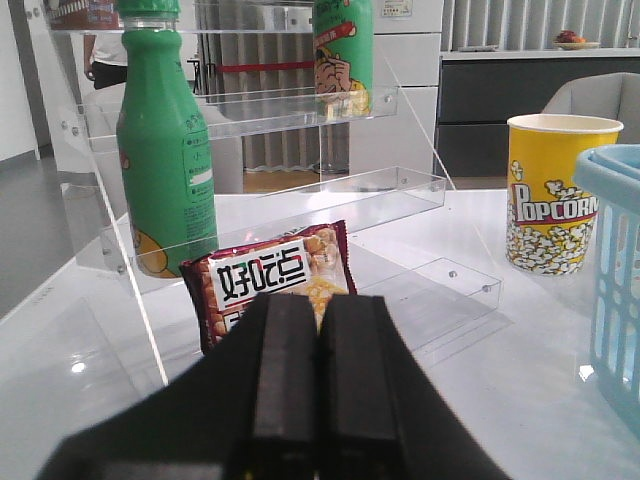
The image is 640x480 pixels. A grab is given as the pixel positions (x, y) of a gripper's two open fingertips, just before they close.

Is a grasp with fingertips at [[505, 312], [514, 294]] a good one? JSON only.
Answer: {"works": false, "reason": "slips"}

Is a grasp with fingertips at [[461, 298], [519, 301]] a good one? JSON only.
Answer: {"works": true}

